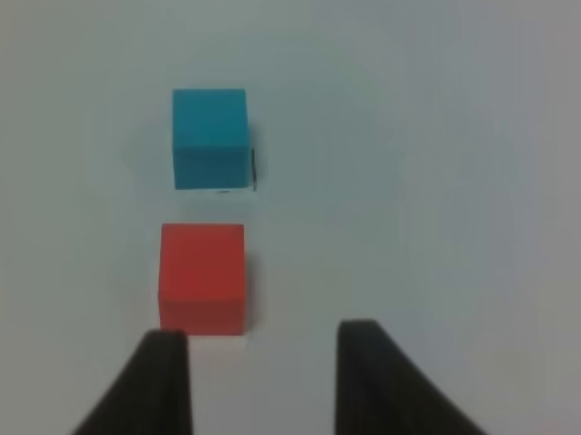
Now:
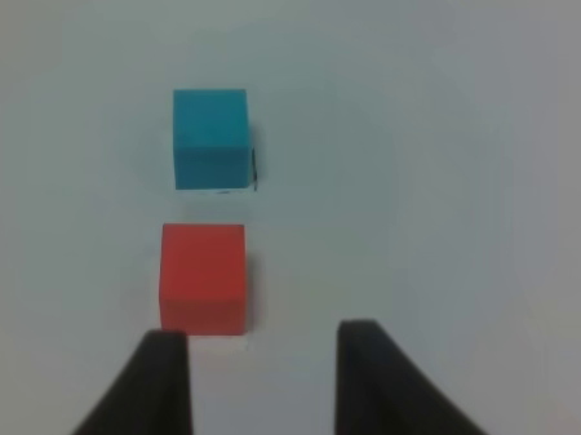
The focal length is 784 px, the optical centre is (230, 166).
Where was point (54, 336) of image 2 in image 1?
[54, 336]
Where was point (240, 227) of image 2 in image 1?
[240, 227]
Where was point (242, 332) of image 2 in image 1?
[241, 332]
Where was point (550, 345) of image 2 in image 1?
[549, 344]
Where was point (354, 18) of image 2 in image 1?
[353, 18]
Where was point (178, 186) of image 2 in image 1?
[178, 186]
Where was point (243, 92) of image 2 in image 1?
[242, 92]
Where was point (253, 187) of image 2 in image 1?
[253, 187]
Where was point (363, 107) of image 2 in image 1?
[362, 107]
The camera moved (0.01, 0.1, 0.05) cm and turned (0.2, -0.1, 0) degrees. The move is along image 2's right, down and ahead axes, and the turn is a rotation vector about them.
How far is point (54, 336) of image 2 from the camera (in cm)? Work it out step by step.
Same point in image 1: (54, 336)
Lens distortion: small
Without the rotation = (54, 336) rotated by (-0.2, 0.1, 0) degrees = (55, 339)
Parallax in y = 339 − 336 = 3 px, too small to triangulate
Depth ≈ 37.8 cm
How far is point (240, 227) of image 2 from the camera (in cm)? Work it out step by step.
Same point in image 1: (240, 227)
Lens distortion: small
Without the rotation = (240, 227) rotated by (-0.2, 0.1, 0) degrees = (241, 230)
Parallax in y = 230 − 227 = 3 px, too small to triangulate
Depth ≈ 38.0 cm
